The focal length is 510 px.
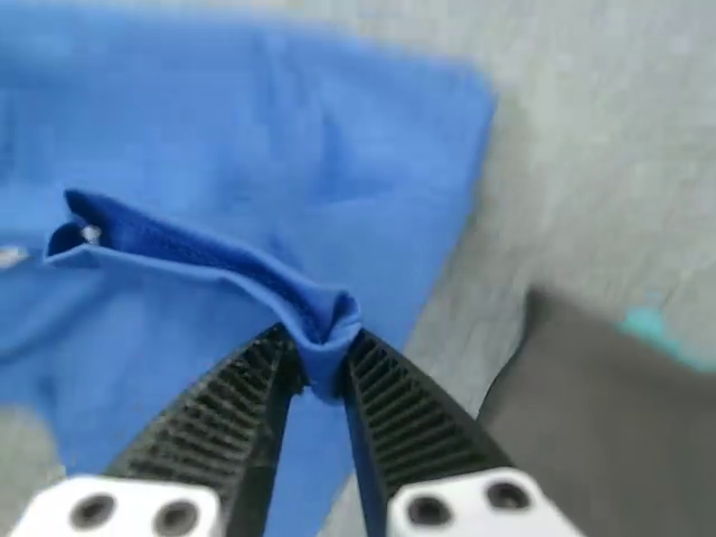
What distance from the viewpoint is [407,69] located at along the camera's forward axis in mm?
220

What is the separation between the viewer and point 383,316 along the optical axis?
8.60 inches

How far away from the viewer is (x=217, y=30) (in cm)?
21.3

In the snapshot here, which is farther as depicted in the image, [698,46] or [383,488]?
[698,46]

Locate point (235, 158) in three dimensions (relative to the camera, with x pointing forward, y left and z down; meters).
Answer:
(0.217, 0.050, -0.045)

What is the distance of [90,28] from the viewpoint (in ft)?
0.680

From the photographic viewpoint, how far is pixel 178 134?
0.215 meters

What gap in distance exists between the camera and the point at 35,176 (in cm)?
21.2

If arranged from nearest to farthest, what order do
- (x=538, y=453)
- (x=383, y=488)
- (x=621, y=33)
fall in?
1. (x=383, y=488)
2. (x=538, y=453)
3. (x=621, y=33)

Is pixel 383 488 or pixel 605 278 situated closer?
pixel 383 488

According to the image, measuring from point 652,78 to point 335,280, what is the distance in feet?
0.564

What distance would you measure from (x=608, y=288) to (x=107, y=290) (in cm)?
22.1

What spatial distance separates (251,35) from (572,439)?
209 millimetres

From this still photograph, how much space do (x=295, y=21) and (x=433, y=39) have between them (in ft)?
0.196

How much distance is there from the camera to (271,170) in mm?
217

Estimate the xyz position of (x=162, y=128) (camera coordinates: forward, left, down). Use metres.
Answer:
(0.215, 0.080, -0.057)

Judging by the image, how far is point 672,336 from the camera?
242 mm

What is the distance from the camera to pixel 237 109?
218 mm

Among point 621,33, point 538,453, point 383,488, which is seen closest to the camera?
point 383,488

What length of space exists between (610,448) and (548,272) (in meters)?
0.077

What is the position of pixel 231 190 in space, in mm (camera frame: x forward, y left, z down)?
(216, 52, -31)

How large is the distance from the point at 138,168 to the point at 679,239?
246mm

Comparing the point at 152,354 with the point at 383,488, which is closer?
the point at 383,488
